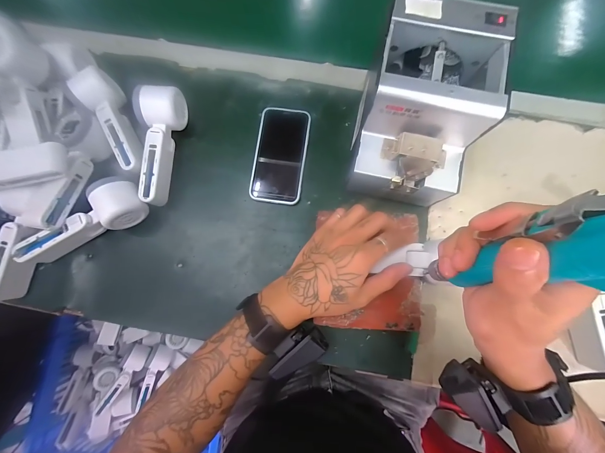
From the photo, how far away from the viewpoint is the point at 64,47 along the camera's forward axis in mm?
375

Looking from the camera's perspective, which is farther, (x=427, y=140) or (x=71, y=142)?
(x=71, y=142)

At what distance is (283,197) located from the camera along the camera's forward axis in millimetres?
372

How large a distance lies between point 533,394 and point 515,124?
353 millimetres

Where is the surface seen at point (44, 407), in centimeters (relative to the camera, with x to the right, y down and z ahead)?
(-60.7, 42.7, 60.7)

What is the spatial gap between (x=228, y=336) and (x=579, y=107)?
1.924 ft

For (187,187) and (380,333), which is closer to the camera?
(380,333)

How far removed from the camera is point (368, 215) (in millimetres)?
292

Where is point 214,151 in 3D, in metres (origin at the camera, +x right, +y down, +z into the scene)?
(-0.133, -0.115, 0.391)

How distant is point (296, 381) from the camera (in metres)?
0.454

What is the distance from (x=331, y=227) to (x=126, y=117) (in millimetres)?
341

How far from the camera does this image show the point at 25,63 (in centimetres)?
32.7

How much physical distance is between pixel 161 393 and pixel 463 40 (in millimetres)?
485

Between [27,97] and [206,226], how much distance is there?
0.267 m

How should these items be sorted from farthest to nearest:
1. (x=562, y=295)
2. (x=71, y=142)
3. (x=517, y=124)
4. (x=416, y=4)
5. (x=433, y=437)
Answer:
(x=433, y=437) > (x=517, y=124) > (x=71, y=142) > (x=416, y=4) > (x=562, y=295)

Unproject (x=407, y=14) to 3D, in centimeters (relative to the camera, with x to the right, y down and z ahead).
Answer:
(10.4, -21.1, 25.6)

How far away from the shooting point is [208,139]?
15.51 inches

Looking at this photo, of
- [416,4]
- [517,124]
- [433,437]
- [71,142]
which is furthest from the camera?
[433,437]

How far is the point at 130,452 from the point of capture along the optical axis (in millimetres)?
244

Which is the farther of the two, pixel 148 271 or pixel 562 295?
pixel 148 271

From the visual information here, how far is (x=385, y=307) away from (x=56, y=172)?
43.1 centimetres

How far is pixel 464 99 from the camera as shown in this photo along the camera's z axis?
0.241 metres

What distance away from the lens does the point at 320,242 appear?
29.1 centimetres
